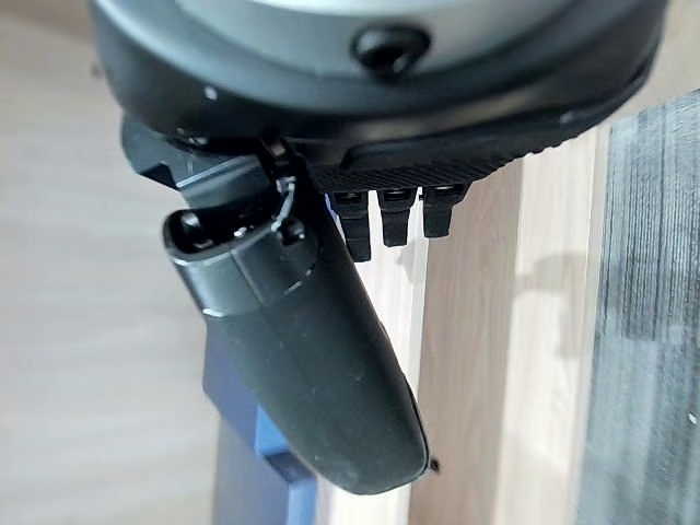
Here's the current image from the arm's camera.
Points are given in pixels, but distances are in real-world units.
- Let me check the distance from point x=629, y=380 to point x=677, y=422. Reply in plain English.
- Point x=677, y=422 lies at a distance from point x=629, y=380 of about 3.1 in.
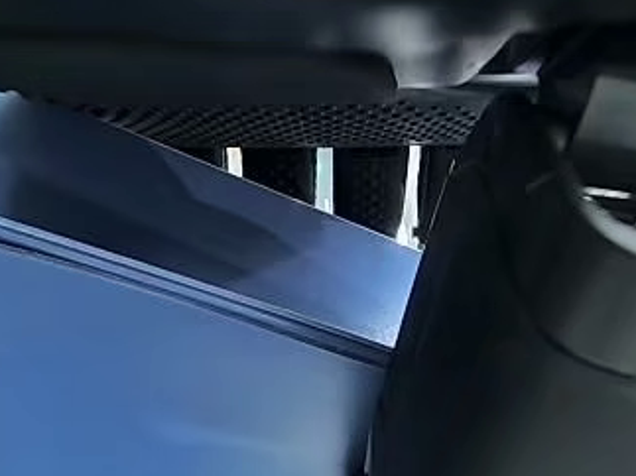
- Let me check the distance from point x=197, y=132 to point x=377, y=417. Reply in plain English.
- Point x=377, y=417 lies at a distance from point x=197, y=132 of about 2.2 in.
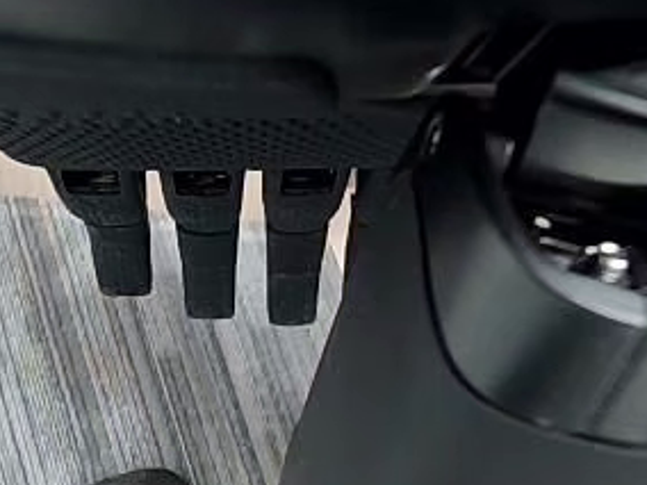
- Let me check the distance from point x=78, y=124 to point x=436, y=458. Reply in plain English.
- Point x=436, y=458 lies at a distance from point x=78, y=124 of about 2.0 in.
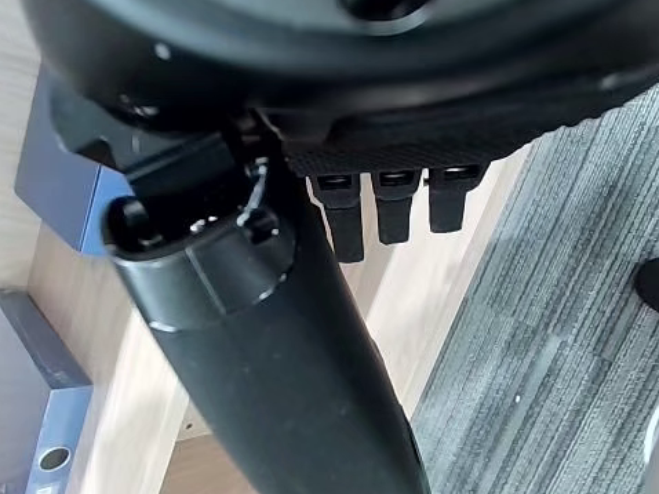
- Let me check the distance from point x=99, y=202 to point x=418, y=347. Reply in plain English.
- Point x=418, y=347 lies at a distance from point x=99, y=202 of about 19.5 in.
